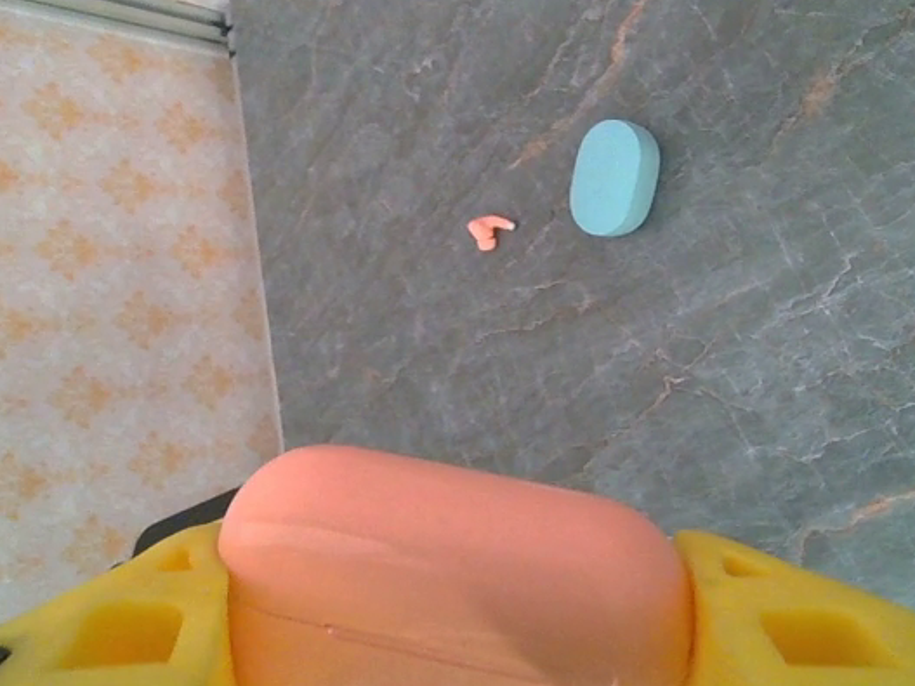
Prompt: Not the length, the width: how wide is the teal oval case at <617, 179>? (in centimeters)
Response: 4.5 cm, roughly.

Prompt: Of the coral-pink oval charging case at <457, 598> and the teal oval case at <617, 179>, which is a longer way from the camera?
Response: The teal oval case, it's more distant.

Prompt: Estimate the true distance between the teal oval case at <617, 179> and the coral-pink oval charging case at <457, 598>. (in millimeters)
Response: approx 299 mm

